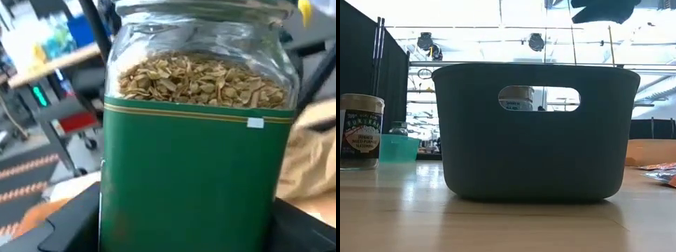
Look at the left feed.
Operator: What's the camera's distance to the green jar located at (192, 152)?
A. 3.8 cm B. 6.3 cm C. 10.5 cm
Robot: B
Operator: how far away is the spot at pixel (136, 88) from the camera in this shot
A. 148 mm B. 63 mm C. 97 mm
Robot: B
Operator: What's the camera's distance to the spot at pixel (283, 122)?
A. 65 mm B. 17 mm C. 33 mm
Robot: A
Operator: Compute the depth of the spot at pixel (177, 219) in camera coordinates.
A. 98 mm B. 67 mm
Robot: B
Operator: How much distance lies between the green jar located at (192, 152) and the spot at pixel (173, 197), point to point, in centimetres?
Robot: 1.1 cm
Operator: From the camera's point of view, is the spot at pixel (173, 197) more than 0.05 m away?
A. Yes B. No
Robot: A
